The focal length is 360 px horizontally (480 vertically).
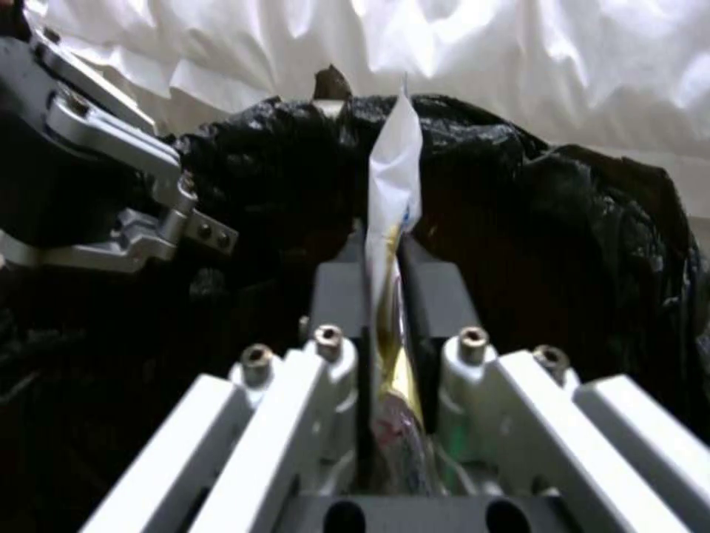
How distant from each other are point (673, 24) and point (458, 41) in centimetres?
15.8

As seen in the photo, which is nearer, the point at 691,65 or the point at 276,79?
the point at 691,65

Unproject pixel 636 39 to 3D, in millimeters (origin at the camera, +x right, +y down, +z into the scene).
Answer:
(219, -134, 273)

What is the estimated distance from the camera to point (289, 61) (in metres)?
0.385

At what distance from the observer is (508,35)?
29.9 centimetres

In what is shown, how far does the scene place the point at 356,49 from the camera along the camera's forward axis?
358mm

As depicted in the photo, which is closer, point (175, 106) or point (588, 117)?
point (588, 117)

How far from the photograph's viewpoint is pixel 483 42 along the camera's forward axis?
308mm

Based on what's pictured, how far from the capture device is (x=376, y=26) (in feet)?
1.144

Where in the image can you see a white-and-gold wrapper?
[390, 192]

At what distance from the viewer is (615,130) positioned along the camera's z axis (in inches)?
11.73

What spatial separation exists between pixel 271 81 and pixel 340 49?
87 mm

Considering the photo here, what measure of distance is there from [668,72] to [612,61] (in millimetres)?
42

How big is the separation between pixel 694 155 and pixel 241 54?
0.434 m

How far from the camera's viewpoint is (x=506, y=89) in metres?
0.311

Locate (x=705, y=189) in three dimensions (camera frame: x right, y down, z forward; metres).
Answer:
(0.293, -0.051, 0.293)

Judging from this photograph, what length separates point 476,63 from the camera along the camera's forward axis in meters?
0.314
